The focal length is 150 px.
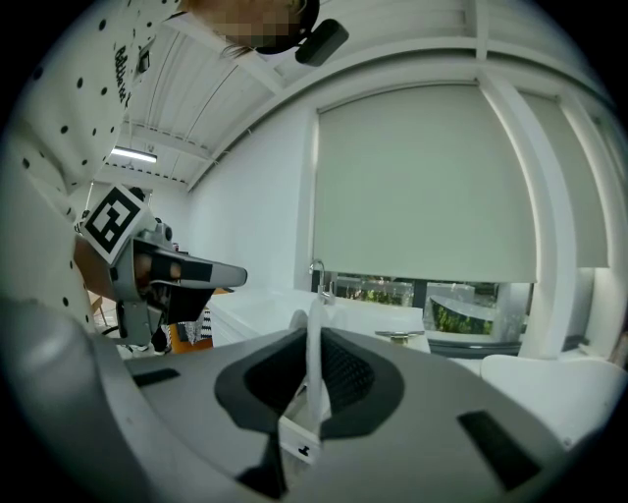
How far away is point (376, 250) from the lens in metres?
0.87

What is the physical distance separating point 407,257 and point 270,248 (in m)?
0.96

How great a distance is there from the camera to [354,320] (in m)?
0.63

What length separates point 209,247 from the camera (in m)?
1.92

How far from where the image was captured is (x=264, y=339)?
83 mm

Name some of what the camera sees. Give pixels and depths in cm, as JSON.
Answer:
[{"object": "sink", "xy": [258, 302], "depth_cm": 78.9}]

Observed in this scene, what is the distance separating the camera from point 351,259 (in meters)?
0.95

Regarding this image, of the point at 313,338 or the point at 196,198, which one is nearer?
the point at 313,338

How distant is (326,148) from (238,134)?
1424mm

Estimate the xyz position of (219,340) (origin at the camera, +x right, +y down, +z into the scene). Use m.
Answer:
(-0.518, 0.468, 0.654)

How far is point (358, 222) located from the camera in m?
0.94

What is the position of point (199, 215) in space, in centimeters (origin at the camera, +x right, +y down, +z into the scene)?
(-220.2, -73.6, 236.9)

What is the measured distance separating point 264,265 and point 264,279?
0.368ft

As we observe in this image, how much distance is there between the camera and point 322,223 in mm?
1091

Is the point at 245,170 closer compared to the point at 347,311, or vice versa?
the point at 347,311

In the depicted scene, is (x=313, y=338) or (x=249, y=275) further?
(x=249, y=275)

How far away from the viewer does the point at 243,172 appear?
149.5 centimetres

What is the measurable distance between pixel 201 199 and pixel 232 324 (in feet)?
9.84
